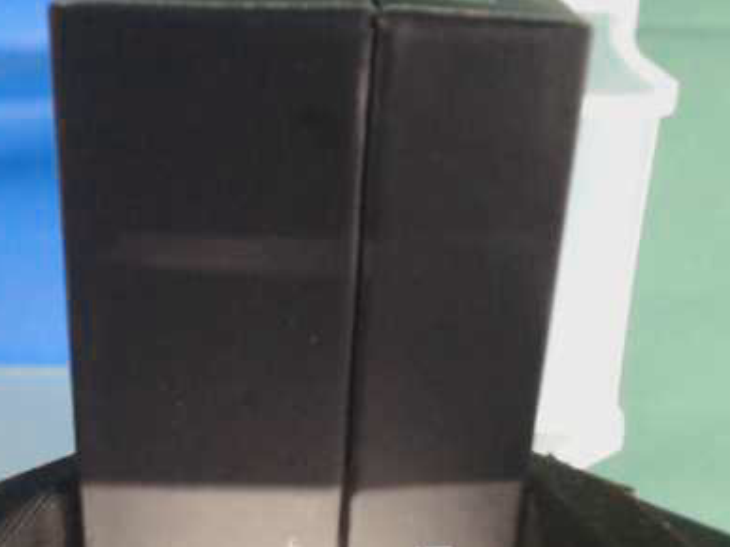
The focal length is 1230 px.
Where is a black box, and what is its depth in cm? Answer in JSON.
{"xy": [214, 85], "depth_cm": 10.7}
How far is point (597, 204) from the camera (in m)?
0.254
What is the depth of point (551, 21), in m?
0.106
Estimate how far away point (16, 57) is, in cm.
35.0
